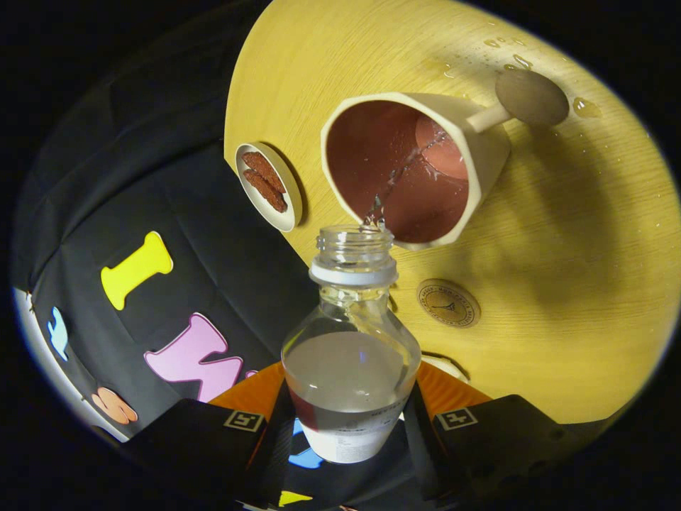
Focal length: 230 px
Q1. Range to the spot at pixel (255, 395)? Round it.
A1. 0.09 metres

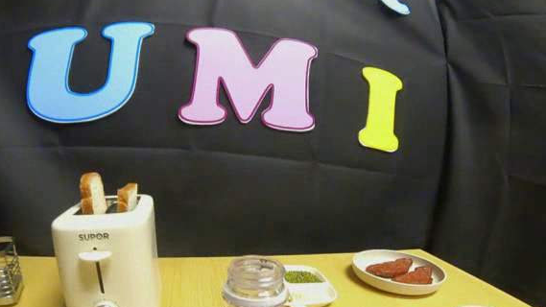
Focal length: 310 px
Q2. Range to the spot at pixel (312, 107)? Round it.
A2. 0.84 metres

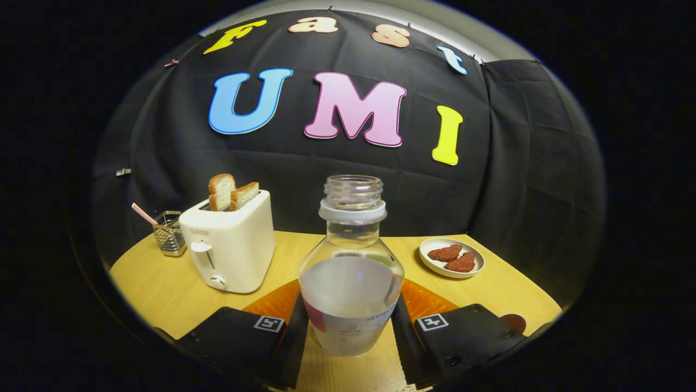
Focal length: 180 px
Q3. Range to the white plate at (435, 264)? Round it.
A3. 0.36 metres

